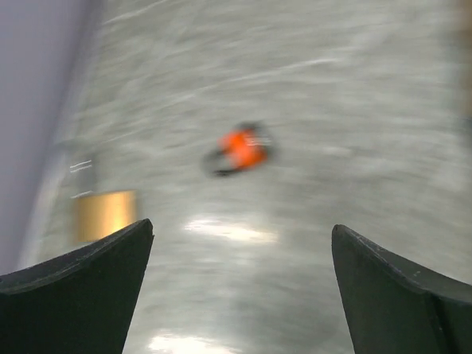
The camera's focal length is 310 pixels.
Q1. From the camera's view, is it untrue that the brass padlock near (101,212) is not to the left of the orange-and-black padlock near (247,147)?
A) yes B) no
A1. A) yes

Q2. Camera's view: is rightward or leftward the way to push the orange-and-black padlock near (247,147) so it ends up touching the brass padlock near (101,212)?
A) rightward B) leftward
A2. B) leftward

